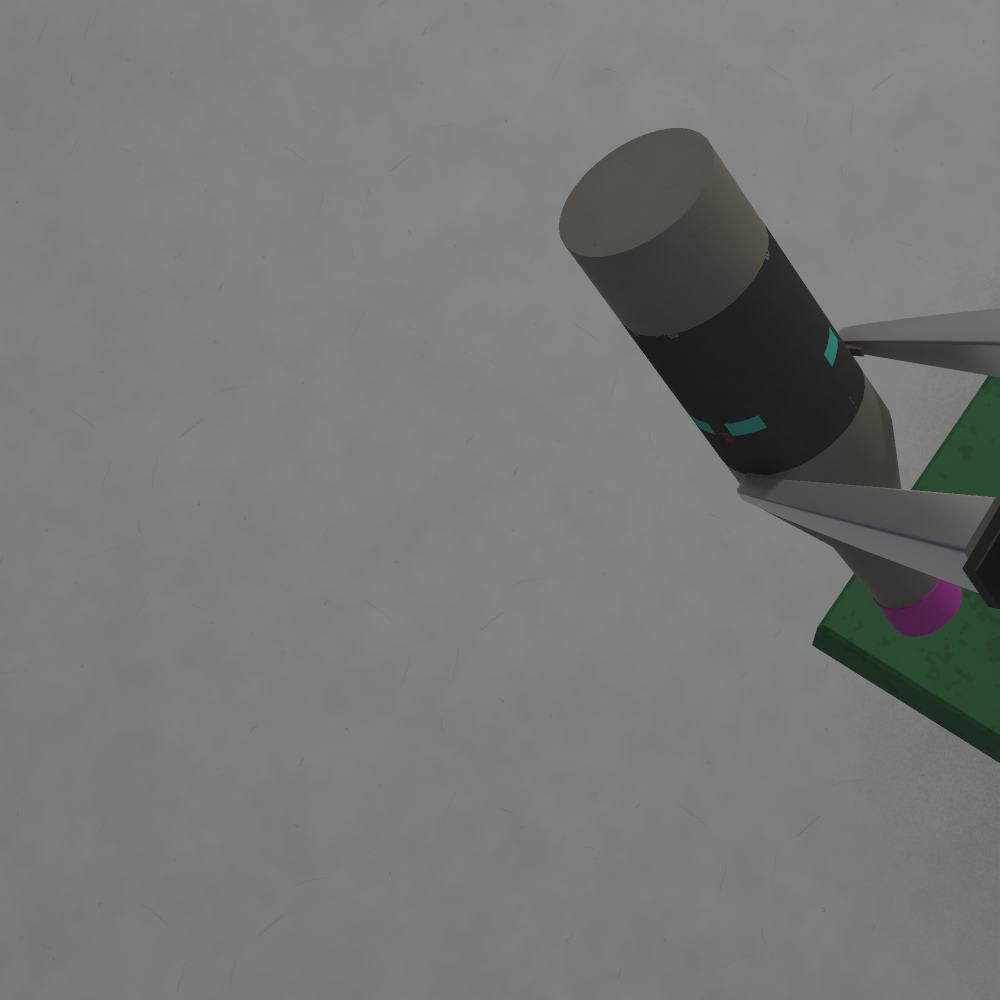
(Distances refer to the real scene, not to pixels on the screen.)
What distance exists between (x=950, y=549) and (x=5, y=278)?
154.4 centimetres

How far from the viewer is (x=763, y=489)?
3.300ft

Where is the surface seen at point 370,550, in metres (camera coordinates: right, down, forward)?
(-0.103, 0.040, 2.260)

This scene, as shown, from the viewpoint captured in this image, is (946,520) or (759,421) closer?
(946,520)

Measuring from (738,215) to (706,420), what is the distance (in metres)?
0.08

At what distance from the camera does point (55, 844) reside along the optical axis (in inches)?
85.46

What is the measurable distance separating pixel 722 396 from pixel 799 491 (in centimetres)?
4.3

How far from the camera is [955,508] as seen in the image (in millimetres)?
935

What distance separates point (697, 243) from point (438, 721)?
4.232 ft

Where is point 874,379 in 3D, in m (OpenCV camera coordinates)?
(0.304, -0.098, 2.315)

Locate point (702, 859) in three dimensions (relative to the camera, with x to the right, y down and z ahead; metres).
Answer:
(0.154, 0.273, 2.165)

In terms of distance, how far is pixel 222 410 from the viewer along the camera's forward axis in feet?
7.57

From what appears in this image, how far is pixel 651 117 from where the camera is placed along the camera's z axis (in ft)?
7.89

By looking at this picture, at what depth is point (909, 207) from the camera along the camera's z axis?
2.37m

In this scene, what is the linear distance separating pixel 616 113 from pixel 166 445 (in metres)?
0.48

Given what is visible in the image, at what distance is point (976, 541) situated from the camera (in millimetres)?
922

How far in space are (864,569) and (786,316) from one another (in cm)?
13.1

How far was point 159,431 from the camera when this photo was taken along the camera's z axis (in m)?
2.30

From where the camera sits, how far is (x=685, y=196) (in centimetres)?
94.7
